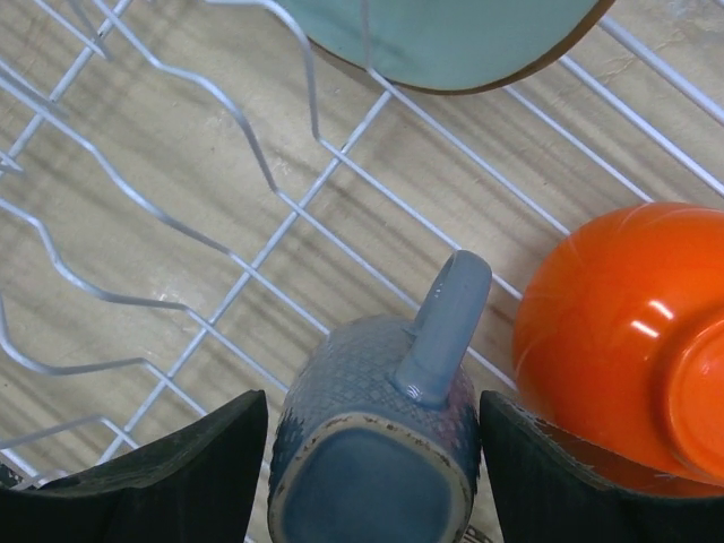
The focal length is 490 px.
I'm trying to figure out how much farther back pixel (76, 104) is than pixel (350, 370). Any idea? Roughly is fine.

Roughly 10 cm

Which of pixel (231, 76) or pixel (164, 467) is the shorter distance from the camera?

Pixel (164, 467)

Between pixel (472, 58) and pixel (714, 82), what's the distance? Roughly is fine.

Roughly 13 cm

